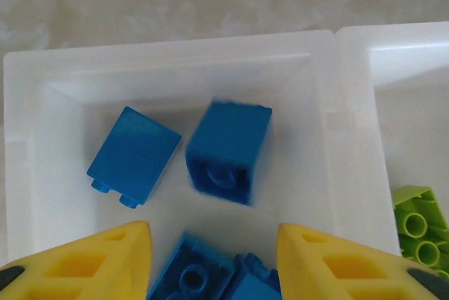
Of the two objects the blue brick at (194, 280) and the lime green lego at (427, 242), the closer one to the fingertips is the blue brick.
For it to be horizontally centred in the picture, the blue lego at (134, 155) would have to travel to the right.
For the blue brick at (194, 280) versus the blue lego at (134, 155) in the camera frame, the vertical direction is down.
